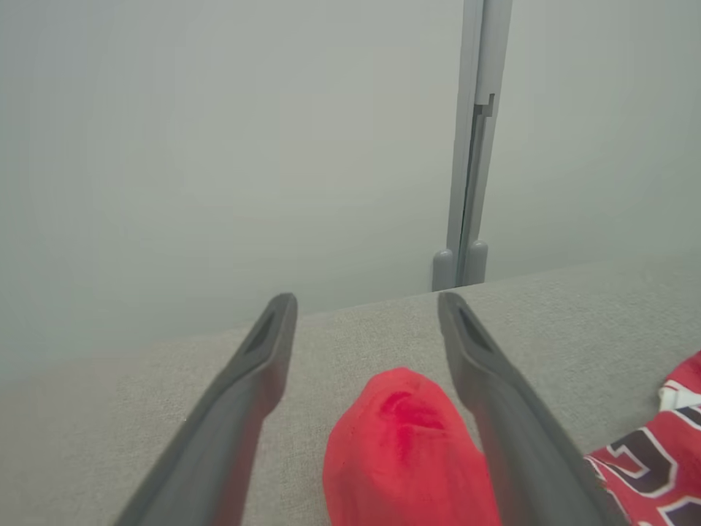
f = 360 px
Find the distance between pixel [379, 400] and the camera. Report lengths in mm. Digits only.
191

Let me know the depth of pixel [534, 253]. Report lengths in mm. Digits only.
732

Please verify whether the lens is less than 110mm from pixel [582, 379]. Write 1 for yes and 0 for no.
0

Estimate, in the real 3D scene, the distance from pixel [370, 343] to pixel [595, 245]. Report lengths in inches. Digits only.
27.0

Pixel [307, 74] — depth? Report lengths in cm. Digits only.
46.5

